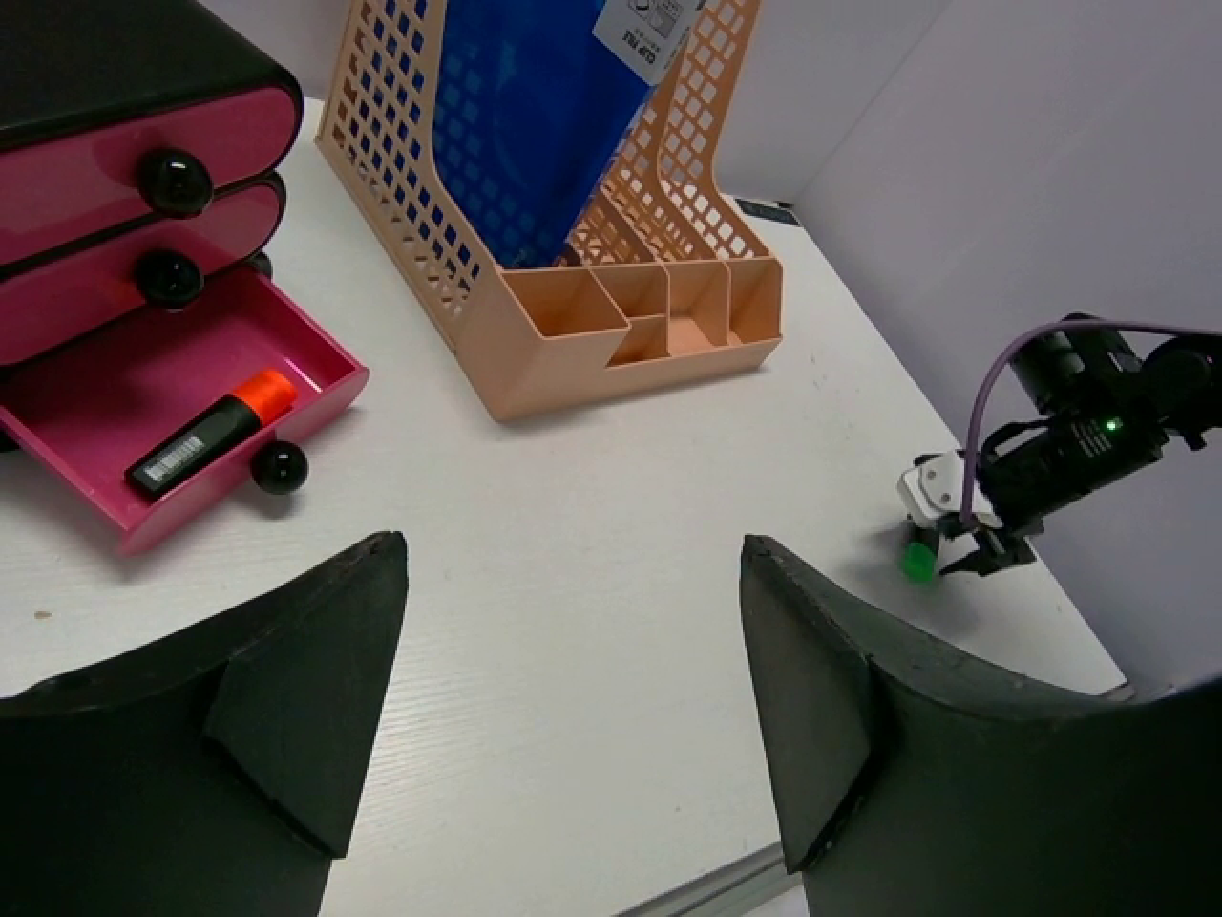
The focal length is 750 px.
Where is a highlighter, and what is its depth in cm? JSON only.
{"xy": [264, 396], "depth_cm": 43.3}
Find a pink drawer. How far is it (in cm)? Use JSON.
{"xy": [163, 363], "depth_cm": 43.6}
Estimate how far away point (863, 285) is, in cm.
99.9
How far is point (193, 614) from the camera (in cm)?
37.6
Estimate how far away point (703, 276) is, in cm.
66.2
